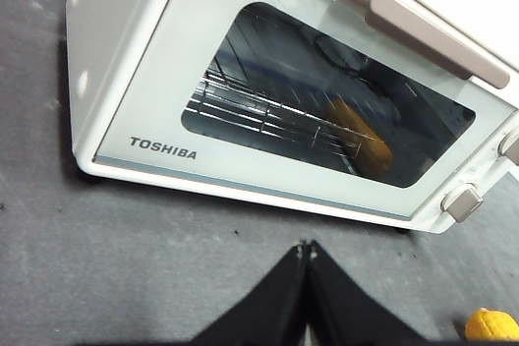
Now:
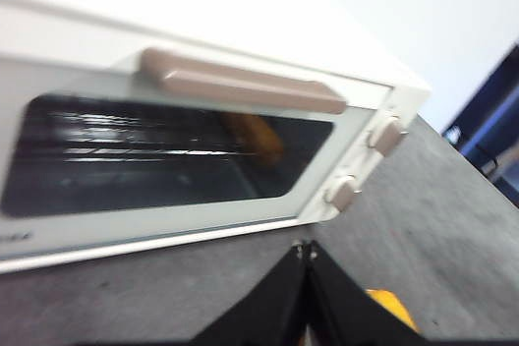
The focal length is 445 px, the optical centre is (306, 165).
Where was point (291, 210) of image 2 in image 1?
[406, 209]
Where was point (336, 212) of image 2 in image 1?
[448, 225]
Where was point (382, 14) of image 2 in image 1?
hidden
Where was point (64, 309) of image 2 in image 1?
[201, 241]
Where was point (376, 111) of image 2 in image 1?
[518, 111]
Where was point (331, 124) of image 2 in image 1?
[473, 113]
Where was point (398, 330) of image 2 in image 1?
on the gripper
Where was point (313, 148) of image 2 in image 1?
[447, 140]
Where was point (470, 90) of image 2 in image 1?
out of view
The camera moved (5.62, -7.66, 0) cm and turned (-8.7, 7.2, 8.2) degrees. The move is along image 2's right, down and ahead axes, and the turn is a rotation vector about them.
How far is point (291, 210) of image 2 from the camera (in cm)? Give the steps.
Same point in image 1: (406, 209)
Lens distortion: small
With the camera's turn undone = (406, 209) rotated by (8.7, -7.2, -8.2) degrees = (349, 131)
Disparity in y = 131 - 210 = -79 px
Pixels from centre = 131 - 165 = -34 px
Depth = (focal length * move down - pixels from centre * move ahead) / disparity = (445 * (-7.66) - (-34) * 0) / (-79) = (-3408.7 - 0) / (-79) = -3408.7 / (-79) = 43.1 cm
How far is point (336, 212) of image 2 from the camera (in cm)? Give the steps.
Same point in image 1: (448, 225)
Lens distortion: small
With the camera's turn undone = (448, 225) rotated by (8.7, -7.2, -8.2) degrees = (390, 140)
Disparity in y = 140 - 212 = -72 px
Pixels from centre = 140 - 165 = -25 px
Depth = (focal length * move down - pixels from centre * move ahead) / disparity = (445 * (-7.66) - (-25) * 0) / (-72) = (-3408.7 - 0) / (-72) = -3408.7 / (-72) = 47.3 cm
